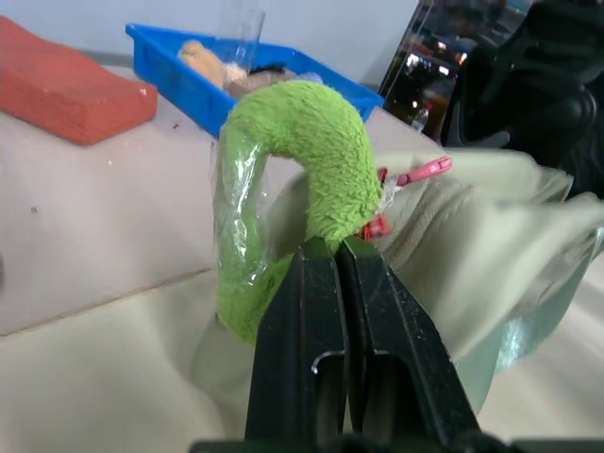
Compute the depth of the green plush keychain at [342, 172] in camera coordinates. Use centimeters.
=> Depth: 10.1 cm.
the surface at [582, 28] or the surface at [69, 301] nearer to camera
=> Closer: the surface at [69, 301]
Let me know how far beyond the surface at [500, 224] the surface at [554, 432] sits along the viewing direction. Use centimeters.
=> Looks like 15.9 cm.
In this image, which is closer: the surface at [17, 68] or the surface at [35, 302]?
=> That's the surface at [35, 302].
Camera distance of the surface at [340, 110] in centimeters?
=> About 10.2 cm.
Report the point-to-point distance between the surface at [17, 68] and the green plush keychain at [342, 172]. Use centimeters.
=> Approximately 39.6 cm.
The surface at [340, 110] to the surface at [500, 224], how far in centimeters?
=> Straight line: 5.8 cm.
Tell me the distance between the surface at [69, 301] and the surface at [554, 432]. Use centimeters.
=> Roughly 34.5 cm in a straight line.
